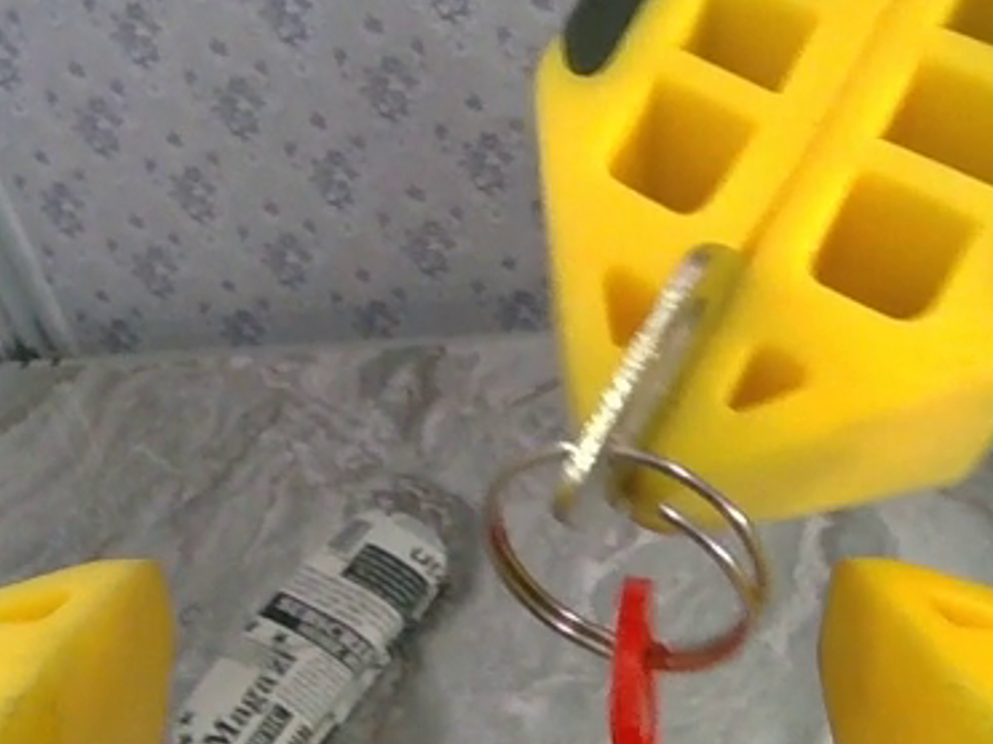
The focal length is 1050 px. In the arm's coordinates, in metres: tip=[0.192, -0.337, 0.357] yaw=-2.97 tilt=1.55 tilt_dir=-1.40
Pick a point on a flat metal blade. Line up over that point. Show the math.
Flat metal blade: at (641, 370)
Going straight down, the gripper lands: below the image
Error right in the image ≈ 0.017 m
Error up in the image ≈ -0.003 m
Image right, in the arm's axes = (cos(yaw), sin(yaw)) = (cos(-2.97), sin(-2.97)) = (-0.985, -0.171)
Image up, in the arm's axes = (-sin(yaw), cos(yaw)) = (0.171, -0.985)
Move = error right × image right + error up × image up = 0.017 × (-0.985, -0.171) + (-0.003) × (0.171, -0.985) = (-0.017, 0.000) m
Target = tip + move = (0.192, -0.337) + (-0.017, 0.000) = (0.175, -0.337) m
Distance to move = √((-0.017)² + 0.000²) = 0.017 m
Lined up before the move (within 0.02 m)? 0.017 < 0.02, so yes
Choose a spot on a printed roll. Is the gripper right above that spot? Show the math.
Printed roll: at (311, 640)
Going straight down, the gripper lands: below the image
Error right in the image ≈ -0.148 m
Error up in the image ≈ 0.275 m
Image right, in the arm's axes = (cos(yaw), sin(yaw)) = (cos(-2.97), sin(-2.97)) = (-0.985, -0.171)
Image up, in the arm's axes = (-sin(yaw), cos(yaw)) = (0.171, -0.985)
Move = error right × image right + error up × image up = -0.148 × (-0.985, -0.171) + 0.275 × (0.171, -0.985) = (0.193, -0.246) m
Target = tip + move = (0.192, -0.337) + (0.193, -0.246) = (0.385, -0.583) m
Distance to move = √(0.193² + (-0.246)²) = 0.313 m
Lined up (within 0.02 m)? 0.313 ≥ 0.02, so no
